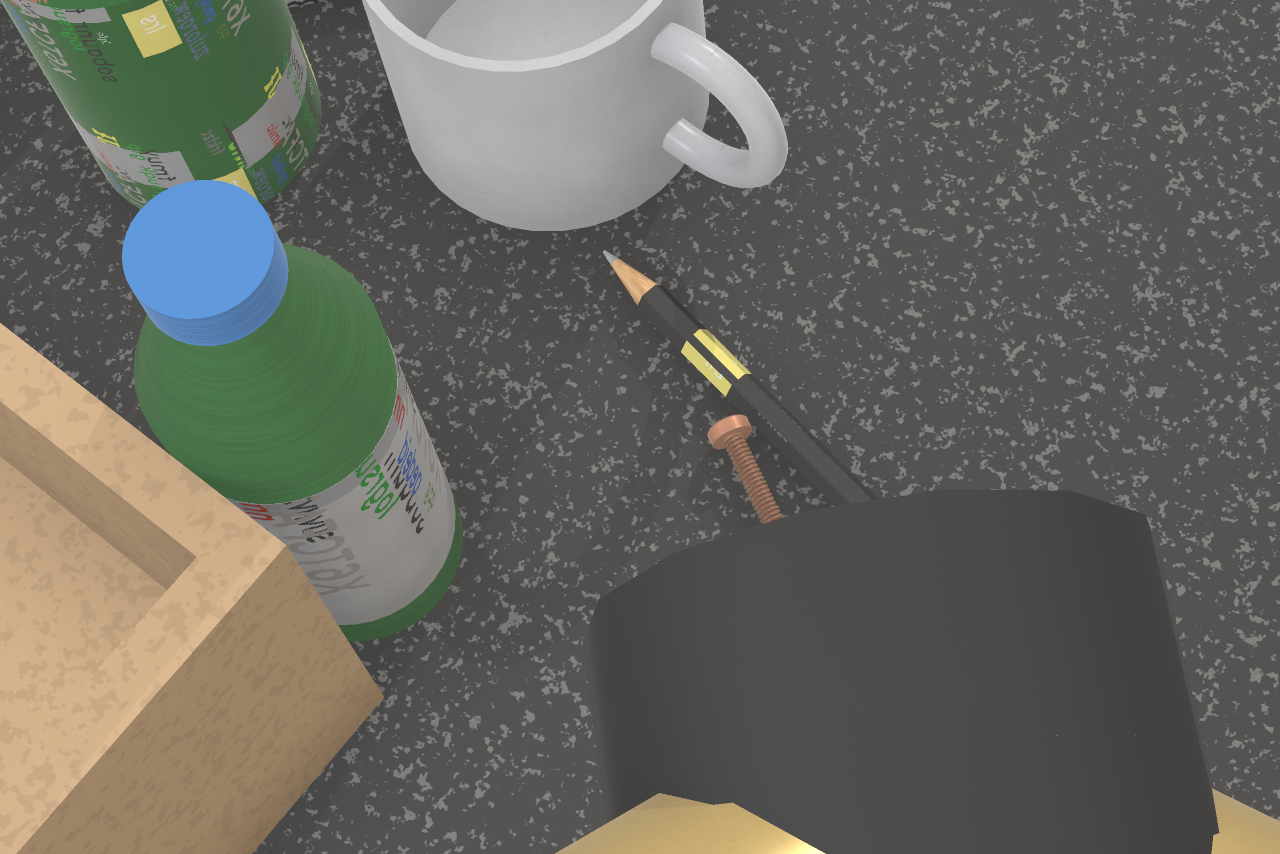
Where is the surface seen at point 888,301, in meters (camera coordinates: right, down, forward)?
(0.067, -0.034, 0.635)

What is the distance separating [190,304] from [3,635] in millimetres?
196

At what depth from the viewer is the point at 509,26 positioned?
0.671 metres

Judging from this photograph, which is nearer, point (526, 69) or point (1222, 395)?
point (526, 69)

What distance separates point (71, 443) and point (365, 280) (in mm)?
157

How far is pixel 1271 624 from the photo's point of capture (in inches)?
23.43

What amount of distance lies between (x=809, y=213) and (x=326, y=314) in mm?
198

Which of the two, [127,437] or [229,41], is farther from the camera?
[229,41]

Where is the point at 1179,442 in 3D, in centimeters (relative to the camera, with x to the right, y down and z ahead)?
(14.1, 0.4, 61.5)

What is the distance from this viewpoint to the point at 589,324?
639 millimetres

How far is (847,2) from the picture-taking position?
2.201ft

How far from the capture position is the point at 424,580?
594 millimetres

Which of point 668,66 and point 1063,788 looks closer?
point 1063,788

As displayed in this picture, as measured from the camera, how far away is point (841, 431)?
0.623 meters

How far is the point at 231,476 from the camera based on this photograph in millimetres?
499

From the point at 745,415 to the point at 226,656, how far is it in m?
0.174

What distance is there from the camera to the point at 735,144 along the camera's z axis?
2.154 feet
